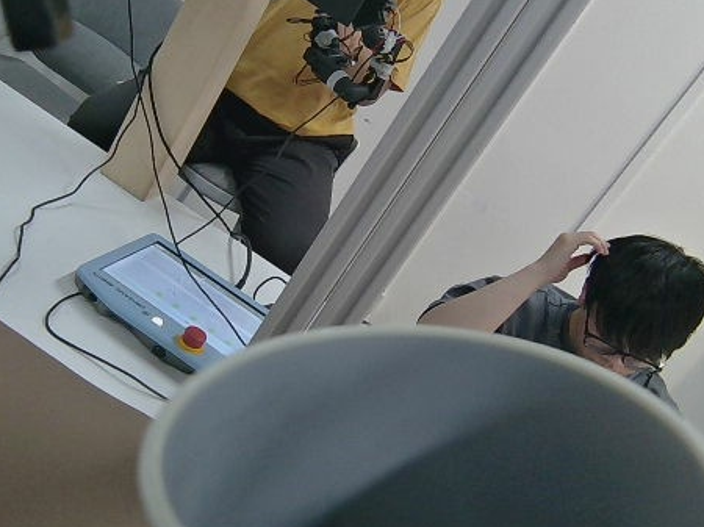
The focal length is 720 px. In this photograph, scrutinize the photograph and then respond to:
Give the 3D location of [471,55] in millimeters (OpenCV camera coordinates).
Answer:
(77, -133, 464)

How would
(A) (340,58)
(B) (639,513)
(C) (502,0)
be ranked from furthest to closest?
(A) (340,58)
(C) (502,0)
(B) (639,513)

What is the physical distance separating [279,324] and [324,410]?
15.84 inches

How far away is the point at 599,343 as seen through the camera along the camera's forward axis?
1262 millimetres

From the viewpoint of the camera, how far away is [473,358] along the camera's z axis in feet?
0.459

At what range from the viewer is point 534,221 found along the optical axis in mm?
2424

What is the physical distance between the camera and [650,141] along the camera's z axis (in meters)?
2.287

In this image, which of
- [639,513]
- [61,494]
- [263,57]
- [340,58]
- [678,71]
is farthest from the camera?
[678,71]

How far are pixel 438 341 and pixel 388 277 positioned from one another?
0.378 meters

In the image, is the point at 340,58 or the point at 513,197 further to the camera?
the point at 513,197

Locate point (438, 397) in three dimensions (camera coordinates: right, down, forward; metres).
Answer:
(0.017, 0.027, 0.143)

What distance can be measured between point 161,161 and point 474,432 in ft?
3.726

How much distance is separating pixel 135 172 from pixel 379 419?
3.761 feet

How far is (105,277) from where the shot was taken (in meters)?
0.912

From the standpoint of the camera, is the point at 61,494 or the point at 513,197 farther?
the point at 513,197

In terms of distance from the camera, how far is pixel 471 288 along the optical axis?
140.6 cm

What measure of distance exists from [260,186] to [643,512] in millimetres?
1458

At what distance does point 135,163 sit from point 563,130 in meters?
1.549

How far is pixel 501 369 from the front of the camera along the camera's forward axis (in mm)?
139

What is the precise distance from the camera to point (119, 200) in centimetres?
118.3

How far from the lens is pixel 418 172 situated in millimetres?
493

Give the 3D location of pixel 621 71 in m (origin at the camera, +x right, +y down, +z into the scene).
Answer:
(0.833, -0.595, 2.246)

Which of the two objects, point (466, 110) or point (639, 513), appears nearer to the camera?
point (639, 513)
